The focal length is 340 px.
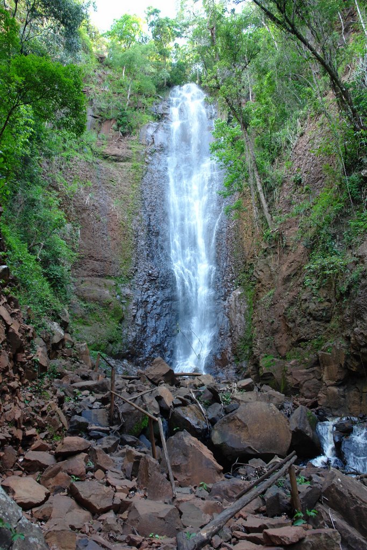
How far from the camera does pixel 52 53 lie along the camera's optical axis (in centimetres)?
1645

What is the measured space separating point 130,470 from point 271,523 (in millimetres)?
2567

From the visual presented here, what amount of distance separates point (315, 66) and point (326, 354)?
12213 mm

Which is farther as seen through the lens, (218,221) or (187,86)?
(187,86)

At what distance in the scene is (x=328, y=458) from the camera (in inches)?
290

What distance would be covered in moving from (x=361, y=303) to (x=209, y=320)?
26.1ft

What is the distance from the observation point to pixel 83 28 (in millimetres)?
26109

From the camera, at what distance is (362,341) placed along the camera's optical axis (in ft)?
26.1

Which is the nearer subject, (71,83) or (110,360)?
(71,83)

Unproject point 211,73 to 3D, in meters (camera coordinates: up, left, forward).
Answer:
(8.71, -1.21, 14.74)

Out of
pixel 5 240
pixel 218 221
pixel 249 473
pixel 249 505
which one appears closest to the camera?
pixel 249 505

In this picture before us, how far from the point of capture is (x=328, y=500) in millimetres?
4270

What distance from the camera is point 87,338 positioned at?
43.2 feet

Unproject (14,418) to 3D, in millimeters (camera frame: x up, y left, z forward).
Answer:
(-2225, 2621, 5289)

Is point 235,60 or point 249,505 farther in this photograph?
point 235,60

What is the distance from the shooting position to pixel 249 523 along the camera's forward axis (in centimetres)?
421

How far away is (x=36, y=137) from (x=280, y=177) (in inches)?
378

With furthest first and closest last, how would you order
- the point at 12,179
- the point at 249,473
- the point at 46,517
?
the point at 12,179
the point at 249,473
the point at 46,517

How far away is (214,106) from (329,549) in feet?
92.6

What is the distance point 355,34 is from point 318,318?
11324 mm

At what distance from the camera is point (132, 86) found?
26203 mm

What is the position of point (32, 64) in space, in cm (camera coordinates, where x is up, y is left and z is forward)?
(517, 371, 837)

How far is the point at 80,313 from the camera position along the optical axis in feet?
45.3
